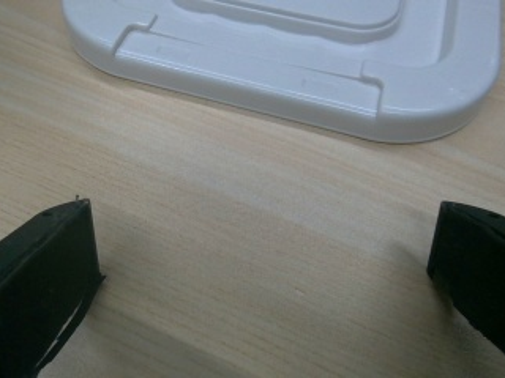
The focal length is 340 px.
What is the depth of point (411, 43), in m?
0.130
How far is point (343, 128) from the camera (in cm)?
11.5
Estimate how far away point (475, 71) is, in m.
0.115
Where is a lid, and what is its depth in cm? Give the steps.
Pixel: (292, 63)
Opposite edges: (104, 71), (497, 71)
Size in the image = 497 - 104 = 393 px
Real size ≈ 13.8 cm
Depth = focal length × real size / size in the image = 340 × 13.8 / 393 = 11.9 cm
